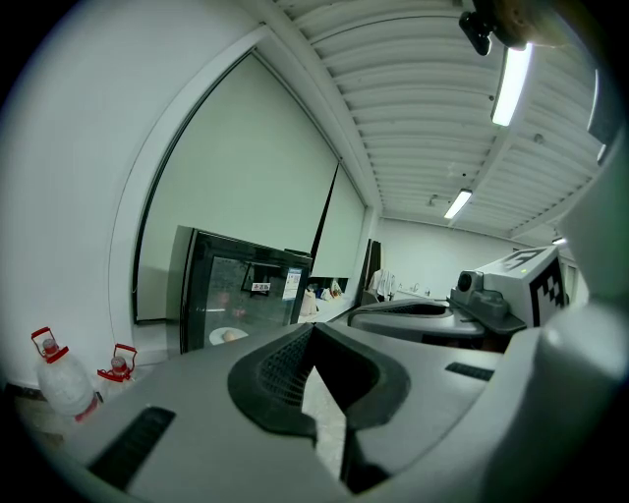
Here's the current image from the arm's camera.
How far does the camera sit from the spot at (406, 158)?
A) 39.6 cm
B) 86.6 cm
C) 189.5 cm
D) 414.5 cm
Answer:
C
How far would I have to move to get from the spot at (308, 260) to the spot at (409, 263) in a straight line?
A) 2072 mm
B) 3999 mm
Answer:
B
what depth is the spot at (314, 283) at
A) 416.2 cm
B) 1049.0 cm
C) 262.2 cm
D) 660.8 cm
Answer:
C
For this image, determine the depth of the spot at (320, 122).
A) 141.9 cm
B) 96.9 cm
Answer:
A
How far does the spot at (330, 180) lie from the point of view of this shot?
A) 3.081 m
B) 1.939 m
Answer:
B
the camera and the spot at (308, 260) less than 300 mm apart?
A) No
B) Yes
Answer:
A
